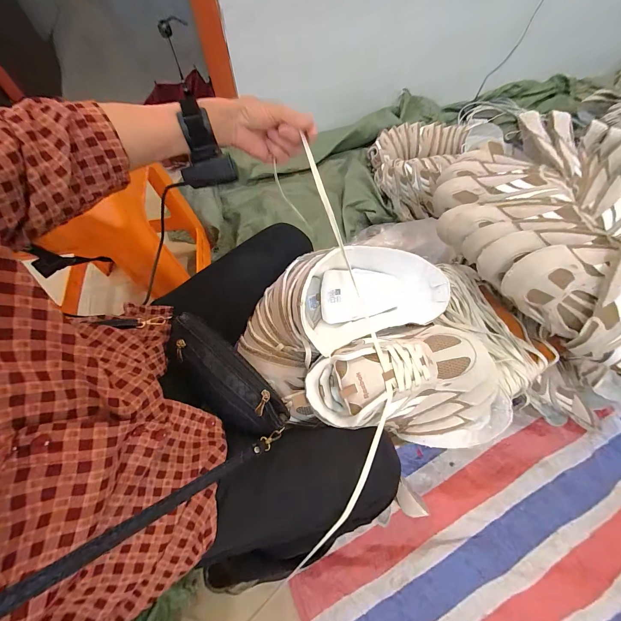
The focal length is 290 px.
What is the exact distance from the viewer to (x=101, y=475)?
0.245 metres

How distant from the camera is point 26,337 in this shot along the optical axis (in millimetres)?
224

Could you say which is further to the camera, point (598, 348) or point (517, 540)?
point (517, 540)

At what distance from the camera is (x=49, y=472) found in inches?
8.77

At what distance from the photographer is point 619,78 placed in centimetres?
135.6

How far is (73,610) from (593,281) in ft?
2.383

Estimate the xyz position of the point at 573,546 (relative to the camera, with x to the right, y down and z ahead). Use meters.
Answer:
(0.575, 0.516, 0.629)

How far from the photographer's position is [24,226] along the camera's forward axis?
0.882ft

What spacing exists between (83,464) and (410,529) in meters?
0.682

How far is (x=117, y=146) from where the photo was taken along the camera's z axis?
320 millimetres

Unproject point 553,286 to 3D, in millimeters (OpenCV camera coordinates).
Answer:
(349, -35, 412)

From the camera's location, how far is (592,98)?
3.860 feet

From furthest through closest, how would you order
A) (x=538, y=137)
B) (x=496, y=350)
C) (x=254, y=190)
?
(x=254, y=190)
(x=538, y=137)
(x=496, y=350)

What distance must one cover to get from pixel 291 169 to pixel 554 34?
1257mm

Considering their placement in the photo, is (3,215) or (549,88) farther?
(549,88)

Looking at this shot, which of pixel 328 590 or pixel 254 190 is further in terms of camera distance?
pixel 254 190

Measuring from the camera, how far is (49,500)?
0.222 m

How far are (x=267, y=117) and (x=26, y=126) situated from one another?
9.58 inches

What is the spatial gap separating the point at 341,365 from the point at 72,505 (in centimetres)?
29.1

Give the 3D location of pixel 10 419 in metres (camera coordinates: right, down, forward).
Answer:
(-0.215, 0.078, 0.206)

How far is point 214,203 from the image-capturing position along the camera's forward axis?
93.0cm

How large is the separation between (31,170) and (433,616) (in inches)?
36.98

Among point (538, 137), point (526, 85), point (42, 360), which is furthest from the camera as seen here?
point (526, 85)
